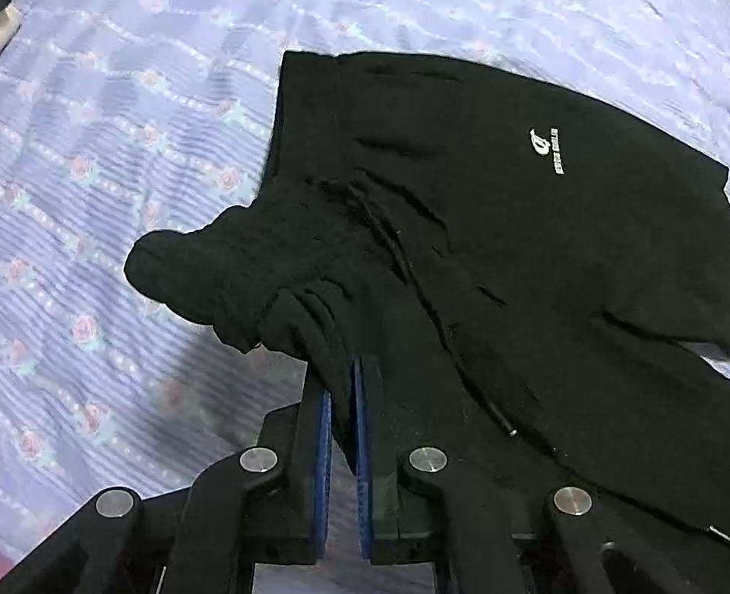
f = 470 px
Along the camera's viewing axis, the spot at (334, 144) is 328 mm out.
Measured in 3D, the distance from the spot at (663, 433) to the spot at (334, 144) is 343 mm.
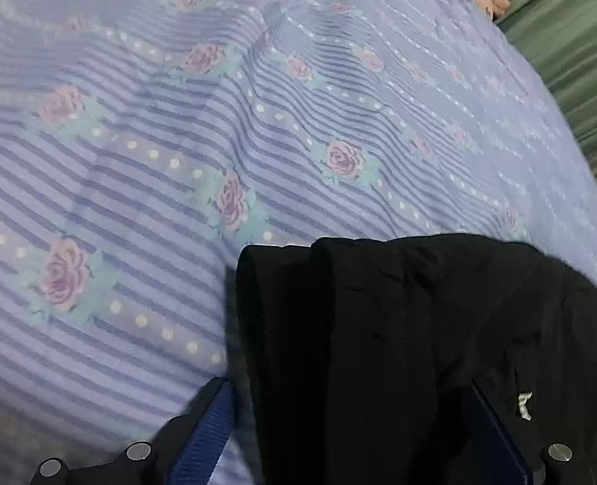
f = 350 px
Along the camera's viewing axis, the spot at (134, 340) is 86 mm out.
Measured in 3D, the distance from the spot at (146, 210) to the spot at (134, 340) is 40 mm.
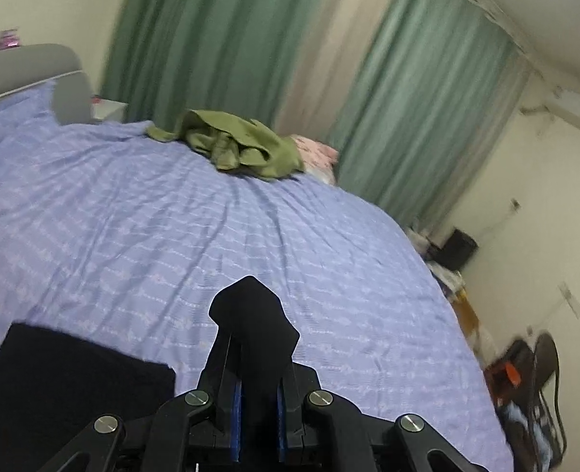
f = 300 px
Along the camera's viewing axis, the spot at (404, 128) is 2175 mm out.
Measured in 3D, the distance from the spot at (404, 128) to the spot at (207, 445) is 2499 mm.
